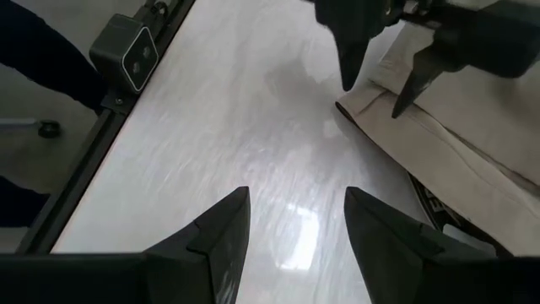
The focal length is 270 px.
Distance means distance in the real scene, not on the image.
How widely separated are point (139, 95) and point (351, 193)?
0.248 meters

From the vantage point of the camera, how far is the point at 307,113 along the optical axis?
290 millimetres

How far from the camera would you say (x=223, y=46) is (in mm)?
303

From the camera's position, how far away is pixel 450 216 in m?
0.253

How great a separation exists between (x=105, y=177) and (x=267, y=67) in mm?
194

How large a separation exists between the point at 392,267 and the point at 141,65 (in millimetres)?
266

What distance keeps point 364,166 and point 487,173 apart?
0.106m

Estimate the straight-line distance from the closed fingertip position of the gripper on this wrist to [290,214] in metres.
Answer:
0.149

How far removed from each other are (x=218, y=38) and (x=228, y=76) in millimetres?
54

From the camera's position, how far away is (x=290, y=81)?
29.9 cm

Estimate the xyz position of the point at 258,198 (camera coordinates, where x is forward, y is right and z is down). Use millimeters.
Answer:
(252, -13, 42)

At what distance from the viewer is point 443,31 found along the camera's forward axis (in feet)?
0.604

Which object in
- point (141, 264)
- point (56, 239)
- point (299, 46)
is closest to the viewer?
point (141, 264)

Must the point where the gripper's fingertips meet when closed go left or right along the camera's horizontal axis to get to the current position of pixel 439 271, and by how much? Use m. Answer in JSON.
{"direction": "right", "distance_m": 0.023}

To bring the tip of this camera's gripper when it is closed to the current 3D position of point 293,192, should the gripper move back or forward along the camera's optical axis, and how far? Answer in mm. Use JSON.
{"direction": "forward", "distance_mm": 151}

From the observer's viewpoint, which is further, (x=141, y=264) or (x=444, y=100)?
(x=444, y=100)

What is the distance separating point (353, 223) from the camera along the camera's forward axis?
0.095 m

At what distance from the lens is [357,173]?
0.281 m

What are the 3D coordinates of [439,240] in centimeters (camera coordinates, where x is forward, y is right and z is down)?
(6.4, 4.0, 2.1)

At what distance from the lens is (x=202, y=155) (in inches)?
10.01

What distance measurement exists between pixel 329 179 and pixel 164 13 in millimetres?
256

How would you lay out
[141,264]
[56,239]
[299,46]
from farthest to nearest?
[299,46], [56,239], [141,264]

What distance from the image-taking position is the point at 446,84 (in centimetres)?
27.0

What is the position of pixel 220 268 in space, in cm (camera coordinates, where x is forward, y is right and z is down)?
(6.5, -1.3, 2.8)

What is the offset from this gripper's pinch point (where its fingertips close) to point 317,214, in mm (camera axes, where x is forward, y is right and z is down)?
(149, 32, 40)

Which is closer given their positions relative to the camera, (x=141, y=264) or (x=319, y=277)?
(x=141, y=264)
